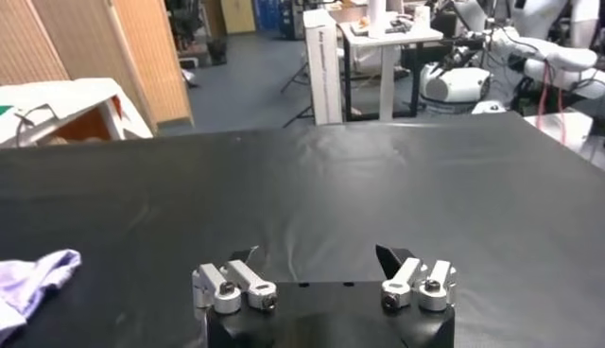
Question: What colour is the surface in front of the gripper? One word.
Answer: Black

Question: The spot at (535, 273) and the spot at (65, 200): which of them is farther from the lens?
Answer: the spot at (65, 200)

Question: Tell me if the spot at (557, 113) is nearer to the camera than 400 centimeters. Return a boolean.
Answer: true

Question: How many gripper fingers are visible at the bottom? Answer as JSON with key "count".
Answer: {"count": 2}

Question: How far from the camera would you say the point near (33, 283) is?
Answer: 30.5 centimeters

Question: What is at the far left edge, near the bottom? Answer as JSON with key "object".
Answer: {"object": "light purple cloth"}

